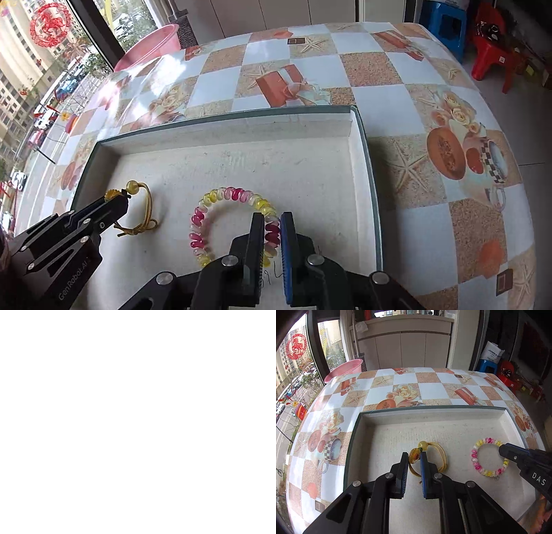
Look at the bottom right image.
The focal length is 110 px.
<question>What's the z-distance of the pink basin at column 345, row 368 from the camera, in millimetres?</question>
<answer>Roughly 766 millimetres from the viewpoint.</answer>
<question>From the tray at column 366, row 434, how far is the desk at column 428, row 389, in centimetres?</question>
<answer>17.2 centimetres</answer>
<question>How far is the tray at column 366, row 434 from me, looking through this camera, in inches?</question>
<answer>Looks like 6.3 inches.</answer>
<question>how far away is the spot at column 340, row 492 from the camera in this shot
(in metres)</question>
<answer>0.108 metres, roughly.</answer>
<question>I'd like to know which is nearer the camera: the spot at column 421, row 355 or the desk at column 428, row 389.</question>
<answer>It looks like the desk at column 428, row 389 is nearer.</answer>
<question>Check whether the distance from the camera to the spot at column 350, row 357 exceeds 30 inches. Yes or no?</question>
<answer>Yes.</answer>
